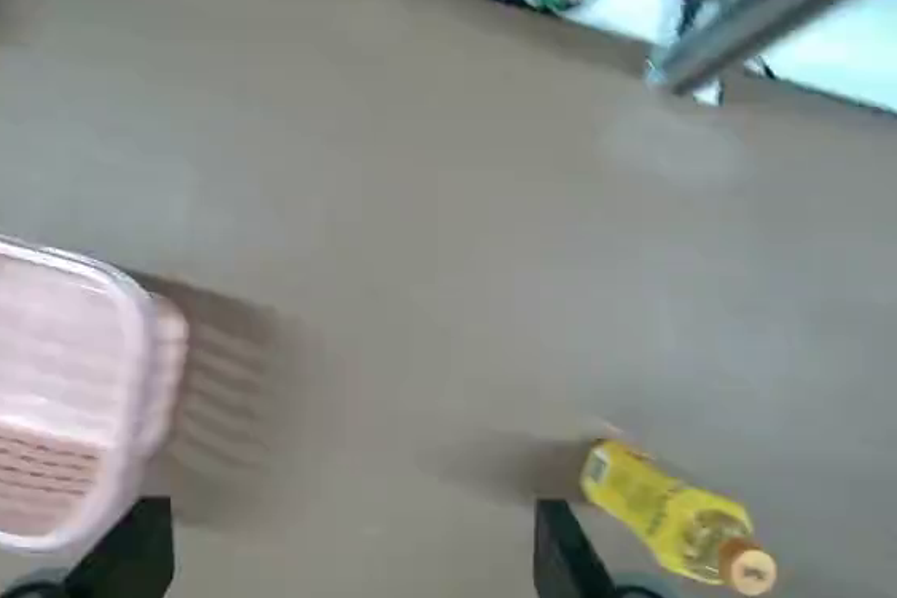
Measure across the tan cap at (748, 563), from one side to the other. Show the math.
True size: about 2.8 cm
Edges: (729, 586), (761, 550)
Size in pixels = sqrt((761 - 729)^2 + (586 - 550)^2) = 48 px
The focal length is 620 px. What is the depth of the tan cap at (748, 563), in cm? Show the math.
Depth = focal length * true size / size in pixels = 620 * 2.8 / 48 = 36.2 cm
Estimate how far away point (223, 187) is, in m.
0.579
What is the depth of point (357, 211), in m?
0.583
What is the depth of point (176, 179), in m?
0.577
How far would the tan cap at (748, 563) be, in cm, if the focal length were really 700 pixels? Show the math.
Depth = focal length * true size / size in pixels = 700 * 2.8 / 48 = 40.8 cm
